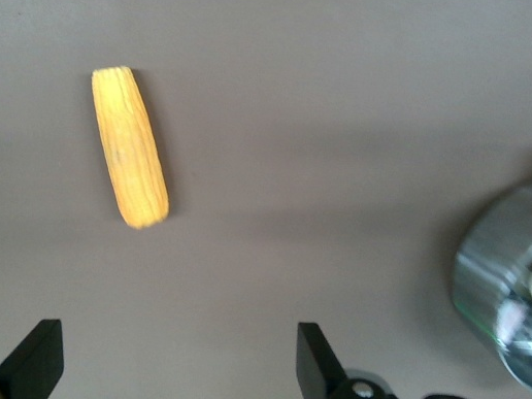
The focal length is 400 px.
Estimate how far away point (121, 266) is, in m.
0.449
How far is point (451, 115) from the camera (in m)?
0.397
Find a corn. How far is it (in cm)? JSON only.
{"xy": [126, 132], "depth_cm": 36.2}
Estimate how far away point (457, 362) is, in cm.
49.1
